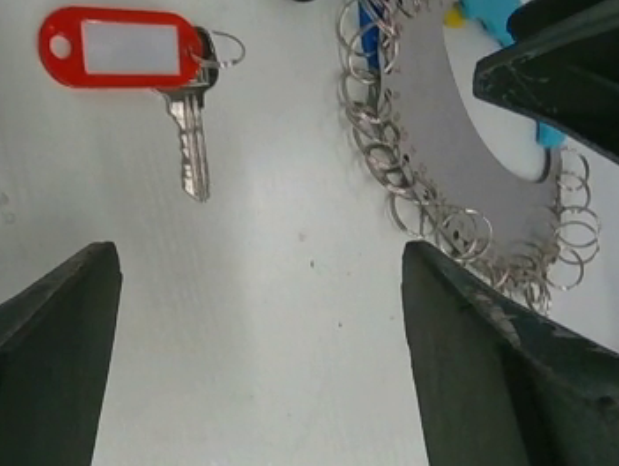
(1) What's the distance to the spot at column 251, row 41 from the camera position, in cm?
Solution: 21.9
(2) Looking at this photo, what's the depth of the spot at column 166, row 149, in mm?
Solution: 199
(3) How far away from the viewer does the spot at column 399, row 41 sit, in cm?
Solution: 27.2
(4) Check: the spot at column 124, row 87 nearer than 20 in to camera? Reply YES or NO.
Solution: YES
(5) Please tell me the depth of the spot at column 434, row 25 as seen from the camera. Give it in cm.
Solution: 28.8
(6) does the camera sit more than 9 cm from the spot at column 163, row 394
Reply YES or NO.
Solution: YES
